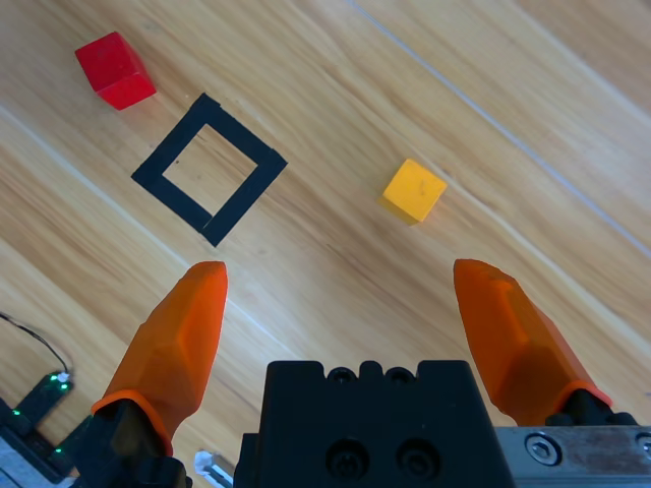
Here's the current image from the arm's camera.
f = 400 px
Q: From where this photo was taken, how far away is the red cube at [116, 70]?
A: About 32.5 cm
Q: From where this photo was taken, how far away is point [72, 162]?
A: About 36.3 cm
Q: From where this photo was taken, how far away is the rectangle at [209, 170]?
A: About 36.6 cm
